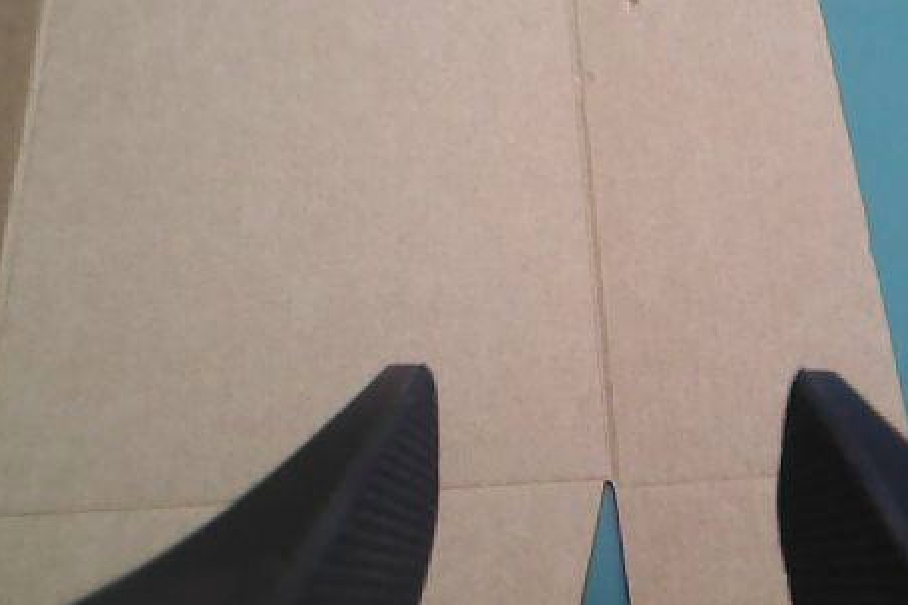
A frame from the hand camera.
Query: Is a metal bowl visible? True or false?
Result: false
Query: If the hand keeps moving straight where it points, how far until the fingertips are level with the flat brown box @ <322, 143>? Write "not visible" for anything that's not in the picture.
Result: 23.2 centimeters
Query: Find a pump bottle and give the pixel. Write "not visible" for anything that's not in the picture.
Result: not visible
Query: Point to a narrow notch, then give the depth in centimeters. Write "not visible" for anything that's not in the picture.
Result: <603, 565>, 30.7 centimeters
